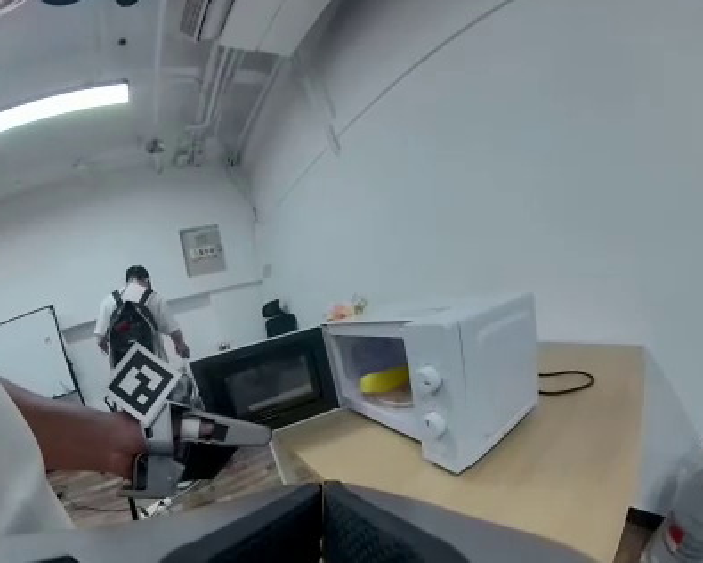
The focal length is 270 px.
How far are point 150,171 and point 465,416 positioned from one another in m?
3.691

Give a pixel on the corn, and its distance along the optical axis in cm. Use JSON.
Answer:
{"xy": [381, 380], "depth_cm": 63.5}

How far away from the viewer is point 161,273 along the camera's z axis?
255.0 cm

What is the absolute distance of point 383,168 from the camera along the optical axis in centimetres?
156.0

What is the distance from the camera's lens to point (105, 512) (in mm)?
943

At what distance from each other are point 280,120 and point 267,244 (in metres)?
1.297

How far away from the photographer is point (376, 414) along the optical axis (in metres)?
0.561

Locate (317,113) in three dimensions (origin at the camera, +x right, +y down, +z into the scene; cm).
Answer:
(-22.6, -127.5, 195.8)

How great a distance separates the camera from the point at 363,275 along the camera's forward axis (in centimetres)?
182.5

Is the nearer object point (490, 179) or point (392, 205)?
point (490, 179)

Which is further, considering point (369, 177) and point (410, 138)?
point (369, 177)

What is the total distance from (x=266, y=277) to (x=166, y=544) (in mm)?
3270

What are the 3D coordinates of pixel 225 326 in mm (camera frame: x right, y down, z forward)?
(-1456, 480, 2869)

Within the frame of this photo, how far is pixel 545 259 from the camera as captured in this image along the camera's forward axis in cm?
94.1

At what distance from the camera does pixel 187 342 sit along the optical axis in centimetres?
258.0

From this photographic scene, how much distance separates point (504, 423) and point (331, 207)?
1.832 metres

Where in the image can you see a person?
(130, 321)

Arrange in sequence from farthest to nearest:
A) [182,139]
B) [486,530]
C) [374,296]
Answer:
[182,139]
[374,296]
[486,530]

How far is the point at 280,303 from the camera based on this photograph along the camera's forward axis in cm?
298.6
